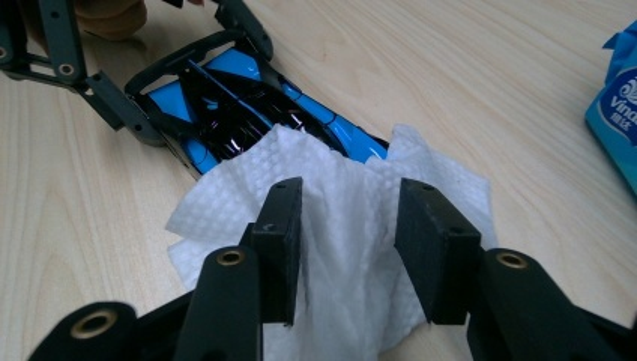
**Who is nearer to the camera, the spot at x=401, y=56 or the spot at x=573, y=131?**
spot at x=573, y=131

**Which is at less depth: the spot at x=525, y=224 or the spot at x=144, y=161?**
spot at x=525, y=224

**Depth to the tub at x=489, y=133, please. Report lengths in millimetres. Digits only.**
No tub visible

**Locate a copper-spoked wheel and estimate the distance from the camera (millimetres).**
Copper-spoked wheel not found

